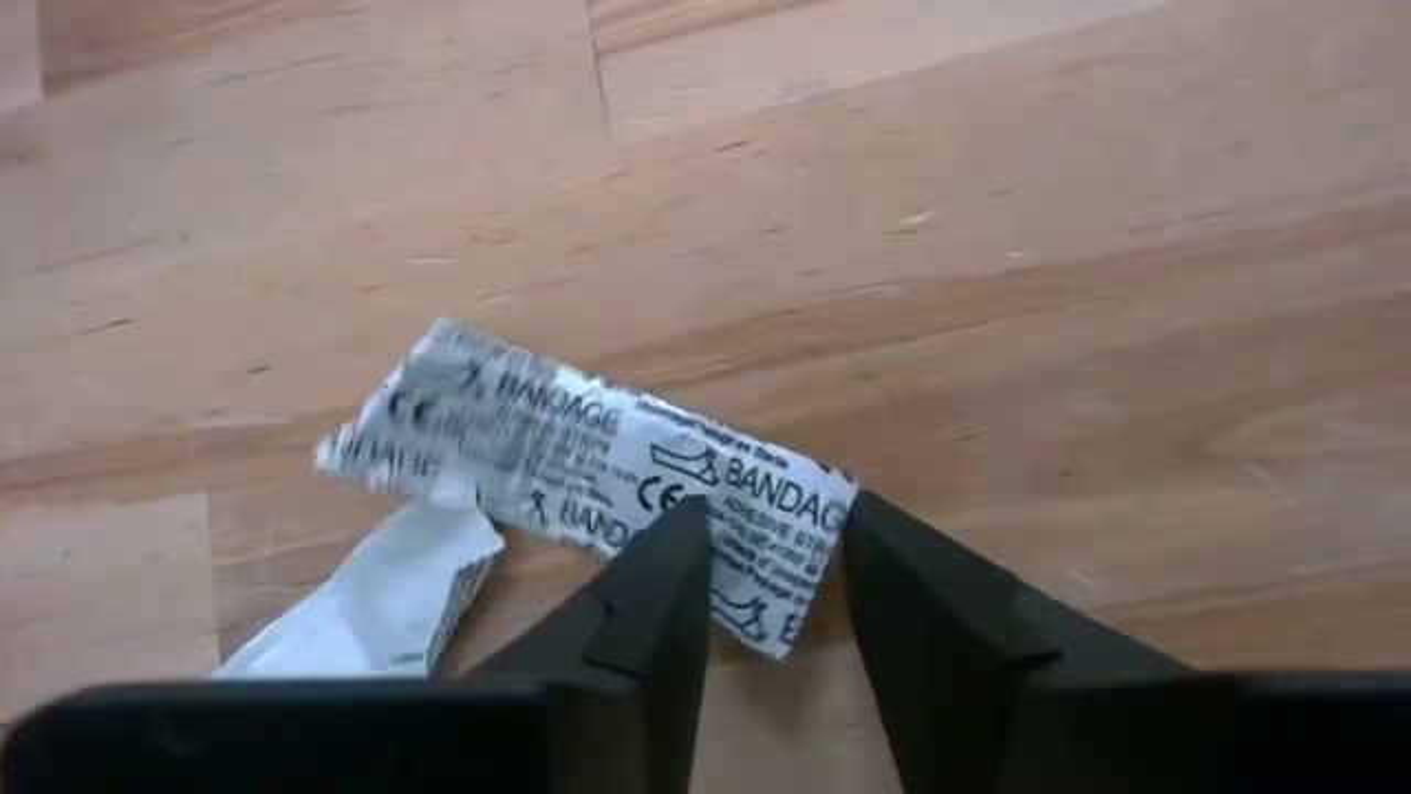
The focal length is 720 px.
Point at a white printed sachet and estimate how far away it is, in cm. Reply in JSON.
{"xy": [580, 453], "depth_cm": 10.8}
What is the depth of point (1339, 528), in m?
0.093
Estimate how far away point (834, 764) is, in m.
0.103
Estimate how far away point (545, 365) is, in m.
0.111
